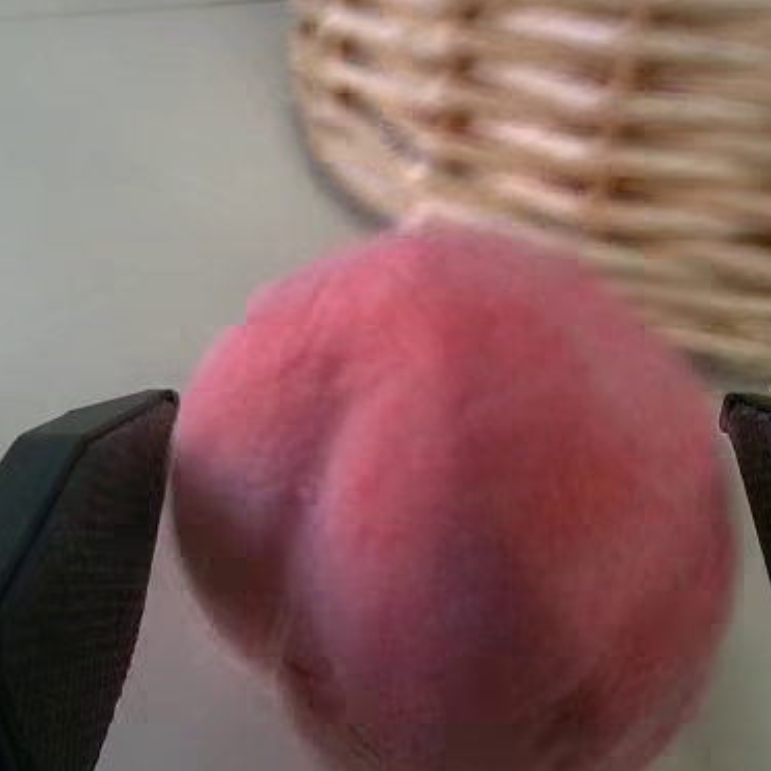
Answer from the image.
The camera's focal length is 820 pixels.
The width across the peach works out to six centimetres.
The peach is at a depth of seven centimetres.
